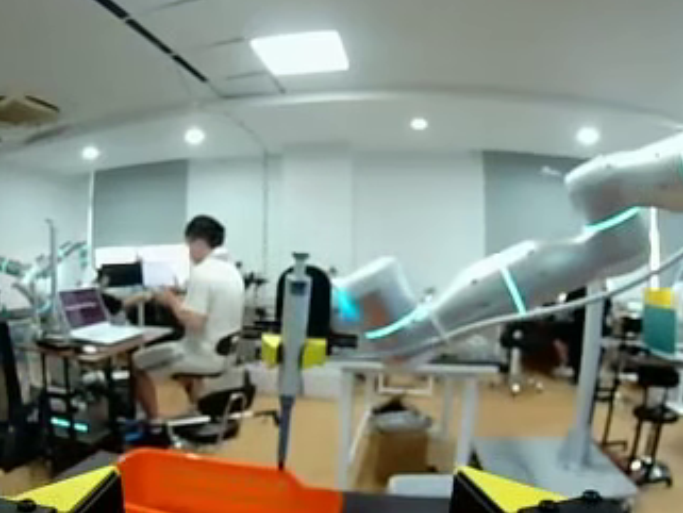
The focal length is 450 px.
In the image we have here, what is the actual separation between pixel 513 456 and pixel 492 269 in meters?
1.996

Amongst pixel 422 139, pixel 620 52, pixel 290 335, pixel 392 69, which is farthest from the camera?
pixel 422 139

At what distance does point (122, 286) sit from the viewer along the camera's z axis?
5.506 metres

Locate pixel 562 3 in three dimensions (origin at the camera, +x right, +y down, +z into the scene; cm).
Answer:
(131.8, -149.1, 210.4)

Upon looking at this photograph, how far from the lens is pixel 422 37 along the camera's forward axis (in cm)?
278.3

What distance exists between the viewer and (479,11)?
2378 mm

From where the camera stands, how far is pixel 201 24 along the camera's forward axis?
8.214 feet

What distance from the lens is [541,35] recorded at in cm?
252.8

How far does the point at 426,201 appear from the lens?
5.266m

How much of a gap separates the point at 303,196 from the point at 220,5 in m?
3.078

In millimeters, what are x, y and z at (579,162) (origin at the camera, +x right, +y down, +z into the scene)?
(3015, -1236, 5070)

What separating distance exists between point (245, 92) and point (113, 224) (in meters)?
3.315

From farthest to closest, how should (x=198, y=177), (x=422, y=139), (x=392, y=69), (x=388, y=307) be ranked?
(x=198, y=177), (x=422, y=139), (x=392, y=69), (x=388, y=307)

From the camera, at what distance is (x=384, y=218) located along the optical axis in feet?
17.435

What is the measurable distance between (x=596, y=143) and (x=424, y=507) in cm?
499.8

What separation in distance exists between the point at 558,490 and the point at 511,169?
418.7 cm

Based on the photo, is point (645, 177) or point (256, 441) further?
point (256, 441)

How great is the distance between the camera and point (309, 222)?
525.3 centimetres

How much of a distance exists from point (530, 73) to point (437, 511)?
3.431 metres

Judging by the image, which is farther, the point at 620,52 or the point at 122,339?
the point at 620,52

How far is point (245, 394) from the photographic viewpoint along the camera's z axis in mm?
1864

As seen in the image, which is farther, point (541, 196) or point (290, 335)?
point (541, 196)

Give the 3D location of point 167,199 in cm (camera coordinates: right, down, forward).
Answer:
(-231.2, -81.2, 572.9)
